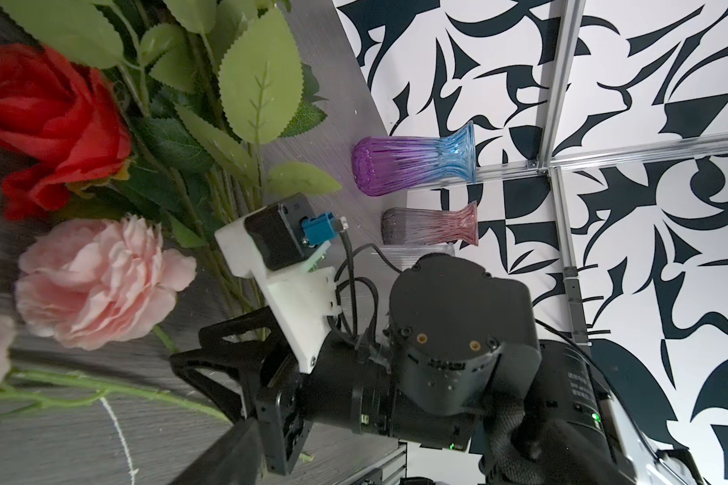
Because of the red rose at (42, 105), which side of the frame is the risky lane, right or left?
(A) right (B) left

(B) left

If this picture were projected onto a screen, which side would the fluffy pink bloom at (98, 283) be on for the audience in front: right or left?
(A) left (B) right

(A) left

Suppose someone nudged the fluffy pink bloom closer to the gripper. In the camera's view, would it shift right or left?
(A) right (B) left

(A) right

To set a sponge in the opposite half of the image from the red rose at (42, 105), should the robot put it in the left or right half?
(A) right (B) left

(A) right

